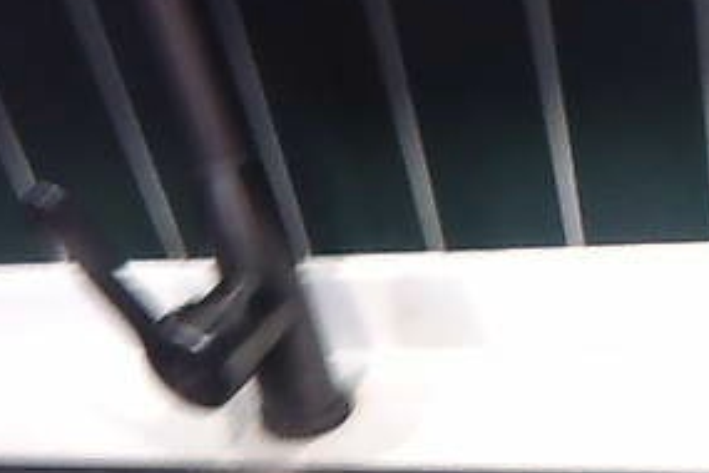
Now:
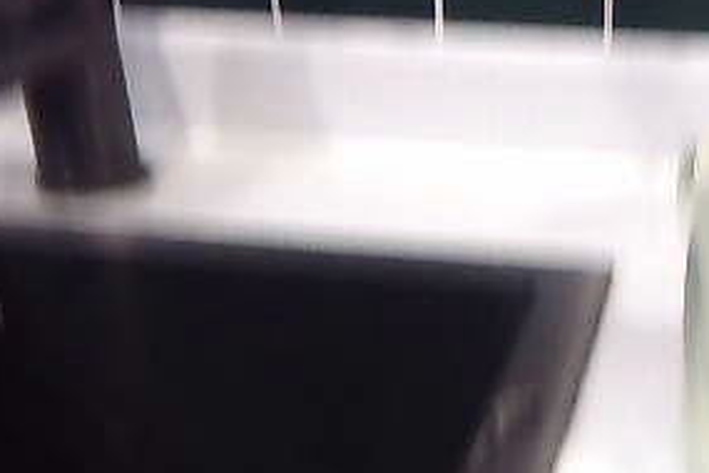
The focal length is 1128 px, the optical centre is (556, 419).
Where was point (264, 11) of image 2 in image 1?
[431, 250]
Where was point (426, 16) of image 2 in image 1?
[569, 242]
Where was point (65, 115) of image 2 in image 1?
[279, 372]
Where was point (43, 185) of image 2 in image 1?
[268, 429]
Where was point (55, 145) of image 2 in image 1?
[273, 395]
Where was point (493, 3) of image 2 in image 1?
[628, 230]
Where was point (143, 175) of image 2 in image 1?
[347, 410]
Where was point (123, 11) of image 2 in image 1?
[310, 260]
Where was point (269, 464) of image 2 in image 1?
out of view
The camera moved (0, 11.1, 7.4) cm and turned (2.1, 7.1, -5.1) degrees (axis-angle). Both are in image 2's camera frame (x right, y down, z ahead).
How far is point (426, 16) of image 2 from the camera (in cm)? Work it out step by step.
In image 1: (569, 242)
Lens distortion: small
With the camera's turn undone = (569, 242) rotated by (-2.1, -7.1, 5.1) degrees = (443, 279)
Parallax in y = 279 - 16 = 263 px
Pixels from centre = 279 - 419 = -140 px
Depth = (focal length · move down - pixels from centre · move ahead) / parallax = (1128 · 11.1 - (-140) · 7.4) / 263 = (12520.8 - (-1036)) / 263 = 13556.8 / 263 = 51.5 cm
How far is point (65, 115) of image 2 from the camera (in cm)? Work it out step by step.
In image 1: (279, 372)
Lens distortion: small
With the camera's turn undone = (279, 372) rotated by (-2.1, -7.1, 5.1) degrees = (130, 381)
Parallax in y = 381 - 115 = 266 px
Pixels from centre = 381 - 419 = -38 px
Depth = (focal length · move down - pixels from centre · move ahead) / parallax = (1128 · 11.1 - (-38) · 7.4) / 266 = (12520.8 - (-281.2)) / 266 = 12802 / 266 = 48.1 cm
